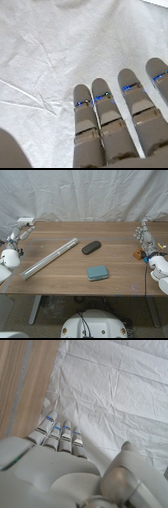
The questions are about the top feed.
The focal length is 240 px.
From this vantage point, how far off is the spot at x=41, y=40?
51.2 centimeters
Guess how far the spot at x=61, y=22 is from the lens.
51.2 centimeters
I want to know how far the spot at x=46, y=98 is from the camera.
53.2 centimeters
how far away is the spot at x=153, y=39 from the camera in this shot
54.4 centimeters
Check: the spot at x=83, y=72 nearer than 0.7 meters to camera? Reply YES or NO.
YES
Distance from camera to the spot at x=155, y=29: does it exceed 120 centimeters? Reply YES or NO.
NO
